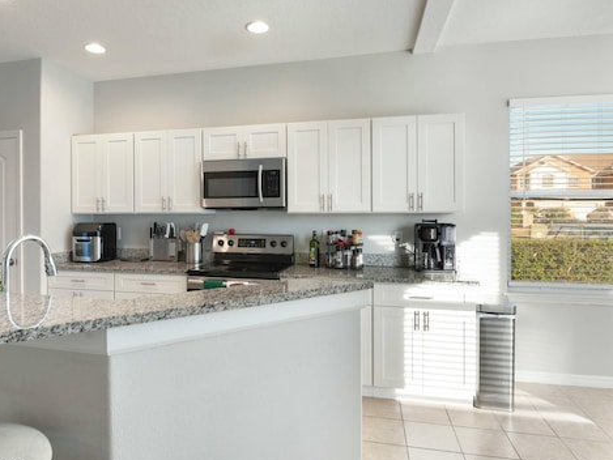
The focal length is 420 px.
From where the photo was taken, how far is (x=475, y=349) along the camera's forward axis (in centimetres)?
308

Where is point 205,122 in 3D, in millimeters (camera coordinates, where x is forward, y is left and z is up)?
(3931, 984, 1049)

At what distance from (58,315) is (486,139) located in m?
3.44

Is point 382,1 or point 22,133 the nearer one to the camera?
point 382,1

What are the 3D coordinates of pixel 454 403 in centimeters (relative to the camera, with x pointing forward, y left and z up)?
(313, -104, -123)

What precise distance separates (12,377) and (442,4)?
2.96m

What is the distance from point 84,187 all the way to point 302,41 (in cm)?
244

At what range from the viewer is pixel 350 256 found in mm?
3581

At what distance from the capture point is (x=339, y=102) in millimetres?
3726

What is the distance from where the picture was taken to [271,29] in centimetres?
306

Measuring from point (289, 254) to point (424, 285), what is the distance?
1197 mm

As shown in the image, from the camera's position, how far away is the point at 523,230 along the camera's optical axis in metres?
3.60

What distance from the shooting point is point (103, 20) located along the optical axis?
110 inches

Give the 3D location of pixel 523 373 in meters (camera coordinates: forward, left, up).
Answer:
(3.57, -1.72, -1.14)

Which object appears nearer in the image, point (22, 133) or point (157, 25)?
point (157, 25)

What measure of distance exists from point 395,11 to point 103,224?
307 centimetres

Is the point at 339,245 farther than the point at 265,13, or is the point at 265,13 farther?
the point at 339,245

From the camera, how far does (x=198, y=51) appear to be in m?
3.45

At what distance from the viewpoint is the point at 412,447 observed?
8.39 ft

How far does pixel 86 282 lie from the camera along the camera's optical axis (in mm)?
3531

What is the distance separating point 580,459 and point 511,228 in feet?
5.52
